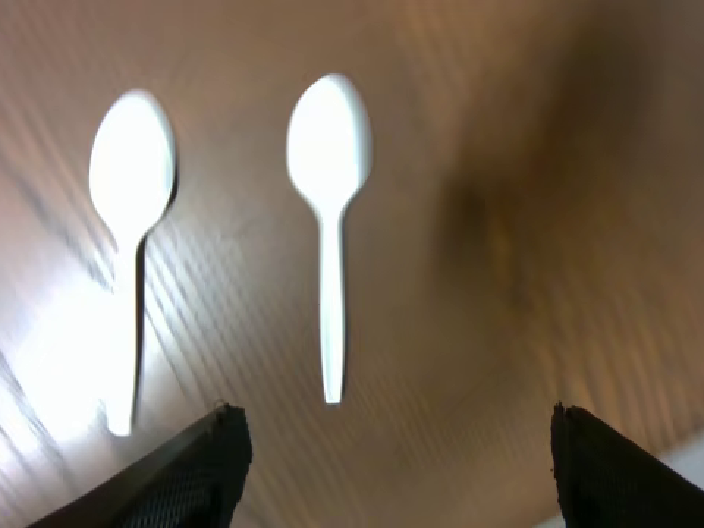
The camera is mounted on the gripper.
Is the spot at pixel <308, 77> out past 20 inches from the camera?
No
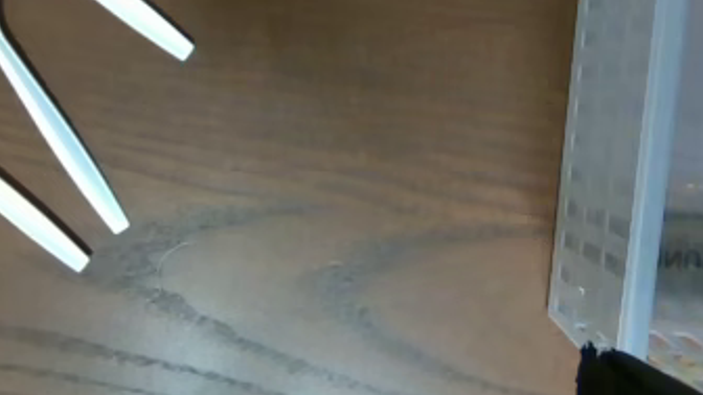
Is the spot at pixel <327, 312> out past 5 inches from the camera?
Yes
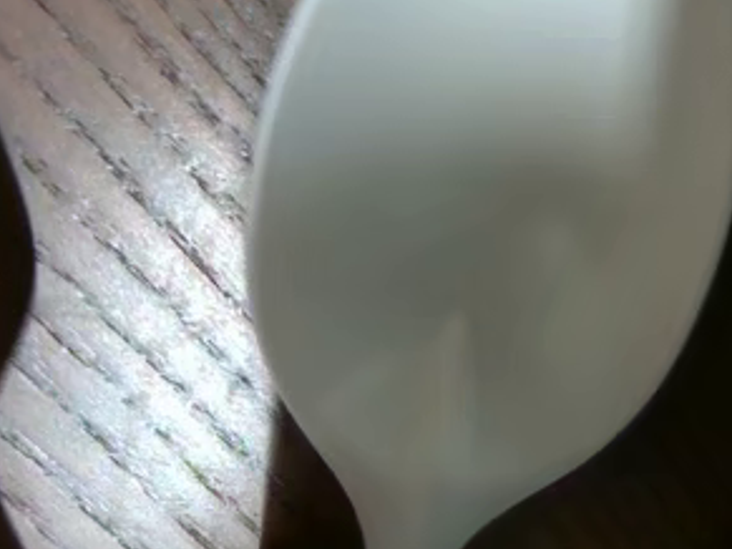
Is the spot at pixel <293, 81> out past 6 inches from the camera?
No
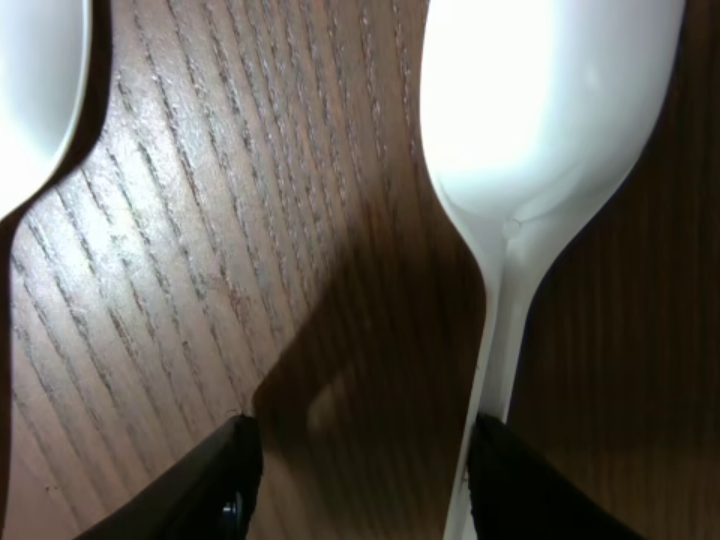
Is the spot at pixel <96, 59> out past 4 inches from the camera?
No
